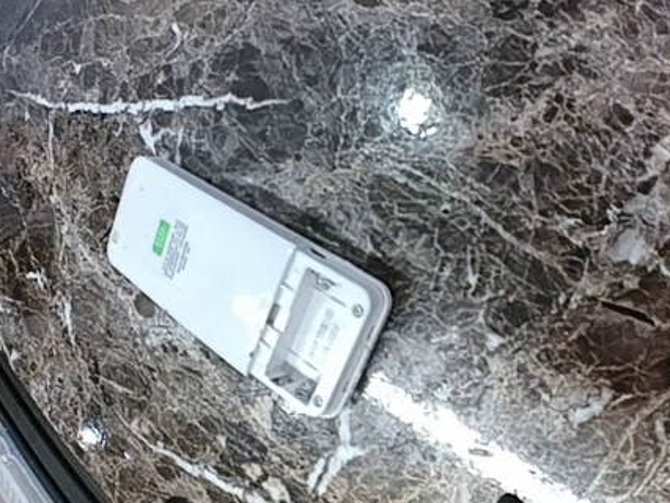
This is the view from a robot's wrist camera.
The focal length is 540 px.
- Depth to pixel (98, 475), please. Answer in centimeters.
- 28.1 centimeters
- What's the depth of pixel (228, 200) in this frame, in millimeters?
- 209 millimeters
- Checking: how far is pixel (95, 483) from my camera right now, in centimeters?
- 28.3 centimeters
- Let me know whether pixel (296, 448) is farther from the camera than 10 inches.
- Nope
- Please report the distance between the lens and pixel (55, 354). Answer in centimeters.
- 30.3 centimeters
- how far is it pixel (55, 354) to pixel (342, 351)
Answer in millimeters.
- 220 millimeters
